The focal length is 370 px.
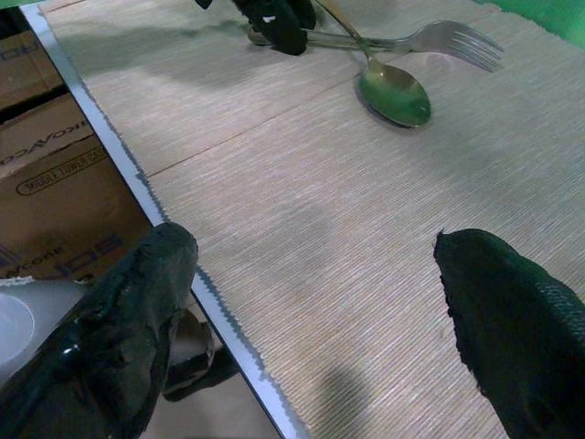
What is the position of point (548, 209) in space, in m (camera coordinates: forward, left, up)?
(0.196, -0.137, 0.004)

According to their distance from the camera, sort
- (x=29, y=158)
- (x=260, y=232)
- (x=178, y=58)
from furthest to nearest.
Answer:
(x=29, y=158) > (x=178, y=58) > (x=260, y=232)

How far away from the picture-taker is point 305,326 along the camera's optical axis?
0.165 meters

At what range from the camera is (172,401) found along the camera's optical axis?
75.2 centimetres

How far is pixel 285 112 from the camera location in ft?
0.803

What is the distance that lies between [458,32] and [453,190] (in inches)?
6.51

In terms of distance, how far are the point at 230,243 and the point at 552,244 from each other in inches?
6.40

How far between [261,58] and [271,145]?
0.305 feet

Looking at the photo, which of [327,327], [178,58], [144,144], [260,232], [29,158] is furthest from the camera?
[29,158]

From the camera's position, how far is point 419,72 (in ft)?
0.871

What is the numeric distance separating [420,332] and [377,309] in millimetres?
21

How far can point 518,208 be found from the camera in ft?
0.647

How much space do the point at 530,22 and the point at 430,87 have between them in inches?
5.01

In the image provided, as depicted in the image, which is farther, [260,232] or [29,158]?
[29,158]

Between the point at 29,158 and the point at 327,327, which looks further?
the point at 29,158

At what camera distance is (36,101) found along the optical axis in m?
0.540

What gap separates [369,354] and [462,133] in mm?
153

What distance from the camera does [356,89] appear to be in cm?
25.7

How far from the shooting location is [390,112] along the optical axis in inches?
9.20

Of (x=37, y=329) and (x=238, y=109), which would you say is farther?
(x=37, y=329)

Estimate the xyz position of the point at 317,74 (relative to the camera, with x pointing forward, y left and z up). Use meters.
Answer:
(0.267, -0.018, 0.103)

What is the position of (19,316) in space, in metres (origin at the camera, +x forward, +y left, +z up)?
(0.315, 0.235, -0.086)

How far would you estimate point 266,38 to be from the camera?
0.918 ft
